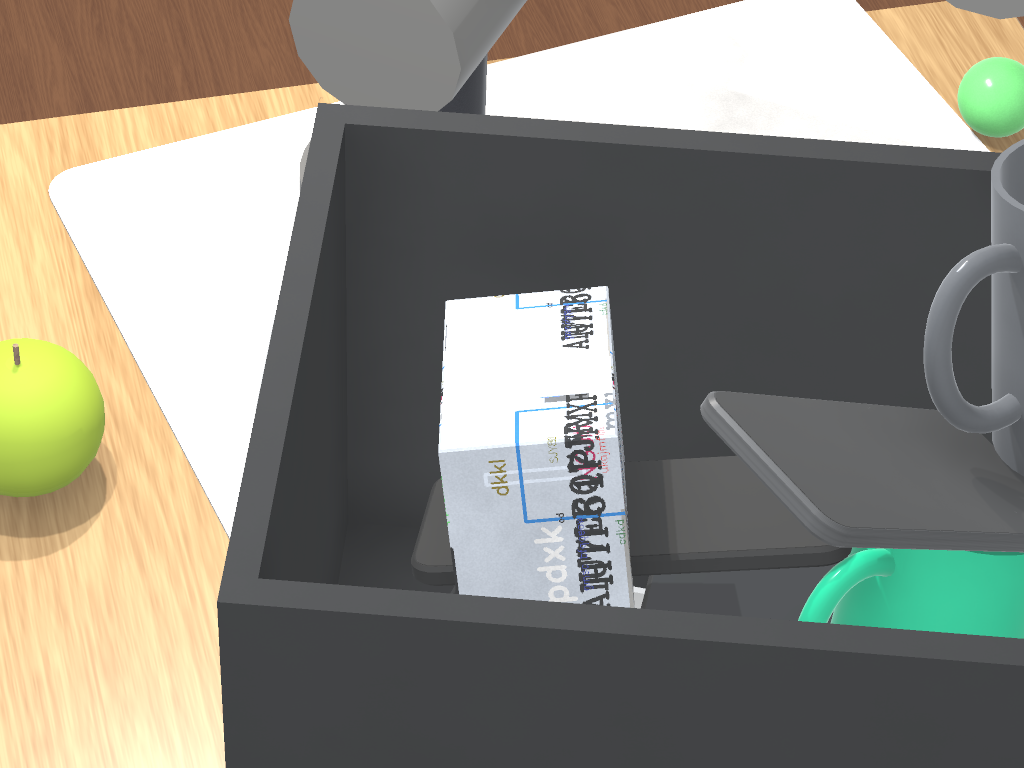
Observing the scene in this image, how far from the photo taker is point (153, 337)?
1367 mm

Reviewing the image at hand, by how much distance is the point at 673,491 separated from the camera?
3.668 feet

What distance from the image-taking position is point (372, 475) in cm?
126.0

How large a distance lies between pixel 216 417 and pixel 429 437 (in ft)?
0.430

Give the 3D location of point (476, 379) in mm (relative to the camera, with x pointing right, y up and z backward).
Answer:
(-13, 2, -1078)

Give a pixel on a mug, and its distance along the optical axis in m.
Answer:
(1004, 320), 1.062 m

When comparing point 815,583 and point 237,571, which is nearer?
point 237,571

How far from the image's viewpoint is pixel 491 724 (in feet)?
3.222

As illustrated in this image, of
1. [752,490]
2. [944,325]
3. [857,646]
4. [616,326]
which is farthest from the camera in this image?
[616,326]

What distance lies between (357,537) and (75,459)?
124 mm

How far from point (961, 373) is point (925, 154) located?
0.353 feet

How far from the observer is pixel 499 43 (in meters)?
2.946

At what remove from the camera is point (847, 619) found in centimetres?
110.8

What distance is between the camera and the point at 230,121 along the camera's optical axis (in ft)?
4.878

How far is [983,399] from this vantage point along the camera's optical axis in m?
1.204

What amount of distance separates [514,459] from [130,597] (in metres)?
0.278

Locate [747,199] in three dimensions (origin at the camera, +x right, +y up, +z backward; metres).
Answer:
(0.090, 0.071, -1.142)

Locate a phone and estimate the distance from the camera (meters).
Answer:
[874, 472], 1.019 meters

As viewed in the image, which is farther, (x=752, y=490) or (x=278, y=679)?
(x=752, y=490)
